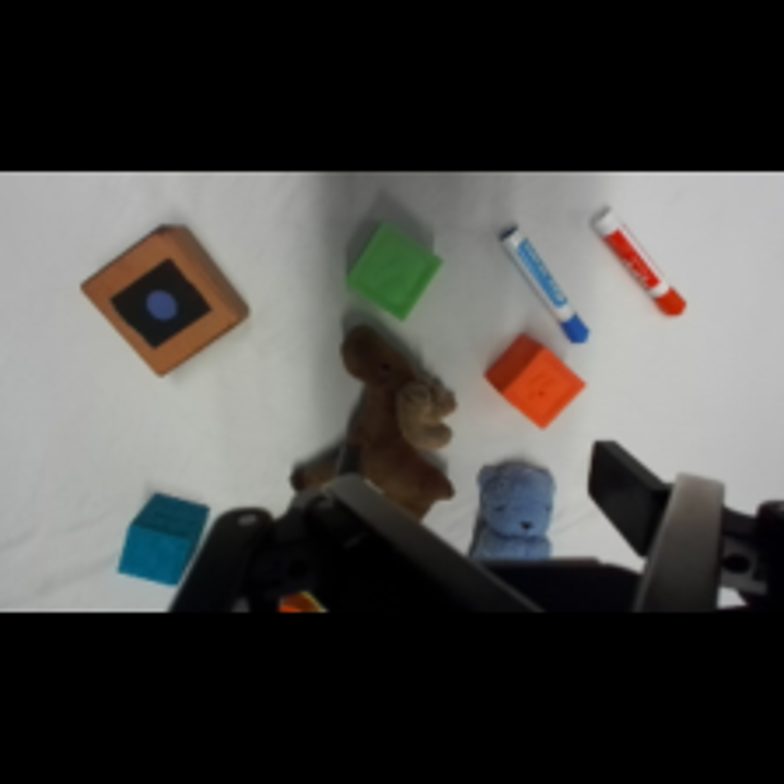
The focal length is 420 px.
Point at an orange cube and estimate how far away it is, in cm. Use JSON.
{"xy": [530, 376], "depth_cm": 36.5}
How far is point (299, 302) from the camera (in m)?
0.378
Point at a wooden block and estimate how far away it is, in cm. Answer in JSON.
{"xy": [166, 295], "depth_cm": 33.2}
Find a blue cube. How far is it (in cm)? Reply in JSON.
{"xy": [166, 537], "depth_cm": 38.8}
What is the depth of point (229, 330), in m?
0.380
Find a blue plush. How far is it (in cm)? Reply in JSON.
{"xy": [516, 509], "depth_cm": 40.4}
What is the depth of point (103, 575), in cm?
45.2
